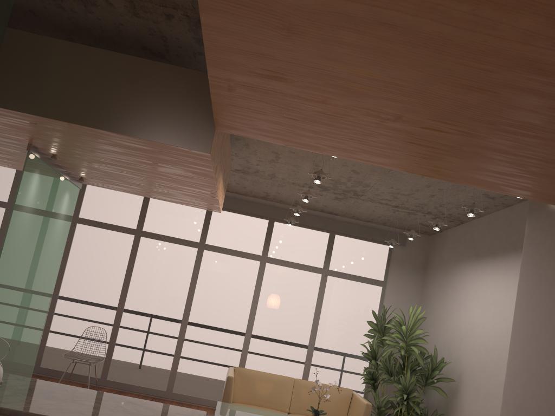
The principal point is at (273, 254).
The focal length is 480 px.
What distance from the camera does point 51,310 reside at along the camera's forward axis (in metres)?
7.38

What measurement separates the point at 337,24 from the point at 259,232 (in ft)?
19.4

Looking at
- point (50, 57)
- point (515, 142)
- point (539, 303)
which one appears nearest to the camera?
point (515, 142)

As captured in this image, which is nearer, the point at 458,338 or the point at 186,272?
the point at 458,338

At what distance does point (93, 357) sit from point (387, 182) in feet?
16.7

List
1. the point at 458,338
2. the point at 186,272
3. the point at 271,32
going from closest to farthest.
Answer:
1. the point at 271,32
2. the point at 458,338
3. the point at 186,272

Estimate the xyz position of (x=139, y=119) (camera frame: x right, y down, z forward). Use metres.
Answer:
(-0.93, -0.94, 3.33)

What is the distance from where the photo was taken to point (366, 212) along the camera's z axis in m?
7.29

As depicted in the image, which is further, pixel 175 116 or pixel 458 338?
pixel 458 338

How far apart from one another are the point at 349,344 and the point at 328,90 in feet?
18.9

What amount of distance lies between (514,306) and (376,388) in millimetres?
2580

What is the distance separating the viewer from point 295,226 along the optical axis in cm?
782

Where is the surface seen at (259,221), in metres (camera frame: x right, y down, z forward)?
(-0.24, -0.53, 7.78)

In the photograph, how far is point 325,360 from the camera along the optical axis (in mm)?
7620

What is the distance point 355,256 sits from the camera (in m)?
7.83

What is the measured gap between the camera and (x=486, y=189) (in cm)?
343

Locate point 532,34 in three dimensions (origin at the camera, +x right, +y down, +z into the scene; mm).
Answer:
(938, -797, 1735)

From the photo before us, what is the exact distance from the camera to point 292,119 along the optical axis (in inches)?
115

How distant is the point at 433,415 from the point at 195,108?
4.88 m

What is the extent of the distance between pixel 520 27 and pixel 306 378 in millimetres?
6485

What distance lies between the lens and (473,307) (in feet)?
19.7

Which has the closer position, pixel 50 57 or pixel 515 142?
pixel 515 142

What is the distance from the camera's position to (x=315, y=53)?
2144mm
